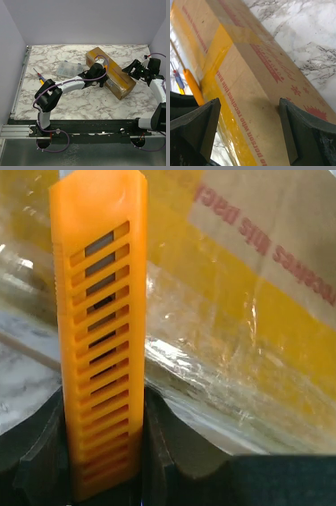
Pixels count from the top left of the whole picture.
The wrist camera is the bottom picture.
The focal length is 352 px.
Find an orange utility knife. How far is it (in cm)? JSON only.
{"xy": [100, 310], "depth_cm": 8.7}
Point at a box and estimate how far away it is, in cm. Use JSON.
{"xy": [265, 283], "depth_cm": 13.2}
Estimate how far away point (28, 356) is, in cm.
22.6
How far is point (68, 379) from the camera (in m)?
0.095
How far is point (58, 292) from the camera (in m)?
0.086
